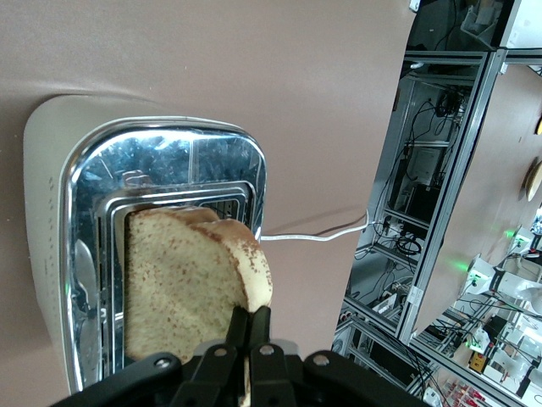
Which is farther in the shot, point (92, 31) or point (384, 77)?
point (384, 77)

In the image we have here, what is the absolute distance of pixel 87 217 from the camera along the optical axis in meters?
0.187

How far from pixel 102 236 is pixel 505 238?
2.540 m

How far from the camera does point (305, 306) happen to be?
72.5 cm

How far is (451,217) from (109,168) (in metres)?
1.306

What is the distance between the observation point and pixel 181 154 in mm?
213

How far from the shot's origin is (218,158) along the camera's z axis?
23.3cm

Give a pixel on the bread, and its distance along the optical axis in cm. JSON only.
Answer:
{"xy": [190, 283], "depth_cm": 17.0}

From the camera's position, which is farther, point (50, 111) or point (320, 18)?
point (320, 18)

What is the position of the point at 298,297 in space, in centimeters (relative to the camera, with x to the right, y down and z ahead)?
(5.4, 19.6, 69.6)

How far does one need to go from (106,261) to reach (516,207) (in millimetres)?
2426

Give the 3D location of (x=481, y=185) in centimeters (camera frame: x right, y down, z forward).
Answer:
(86.6, -8.1, 135.0)

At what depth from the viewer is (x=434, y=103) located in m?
2.240

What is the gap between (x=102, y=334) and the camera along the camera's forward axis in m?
0.219

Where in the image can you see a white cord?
(318,238)

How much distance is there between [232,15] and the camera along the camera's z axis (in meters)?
0.396

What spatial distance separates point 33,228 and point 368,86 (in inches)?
22.47

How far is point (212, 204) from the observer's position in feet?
0.812

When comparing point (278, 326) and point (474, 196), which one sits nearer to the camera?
point (278, 326)
